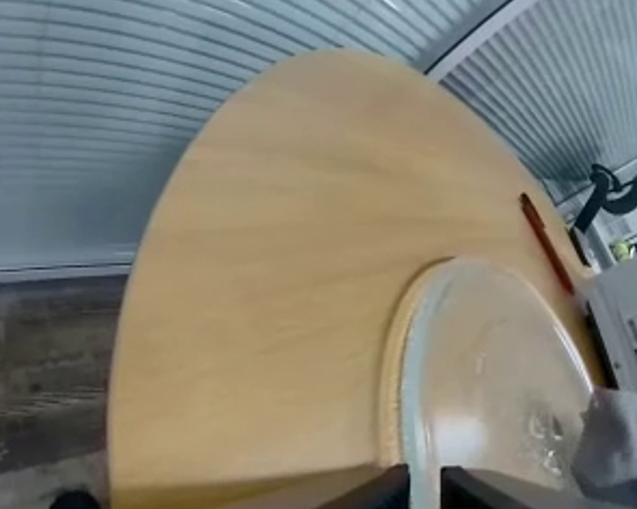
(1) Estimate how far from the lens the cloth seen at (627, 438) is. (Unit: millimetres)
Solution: Roughly 115 millimetres.
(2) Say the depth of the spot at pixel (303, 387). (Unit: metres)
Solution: Roughly 0.100 metres.
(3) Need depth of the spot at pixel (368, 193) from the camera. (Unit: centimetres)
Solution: Roughly 18.3 centimetres.
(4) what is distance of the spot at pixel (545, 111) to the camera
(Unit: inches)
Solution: Roughly 26.3 inches.
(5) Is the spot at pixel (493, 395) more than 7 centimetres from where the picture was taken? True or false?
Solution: True.
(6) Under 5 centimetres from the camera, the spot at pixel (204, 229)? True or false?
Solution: False.
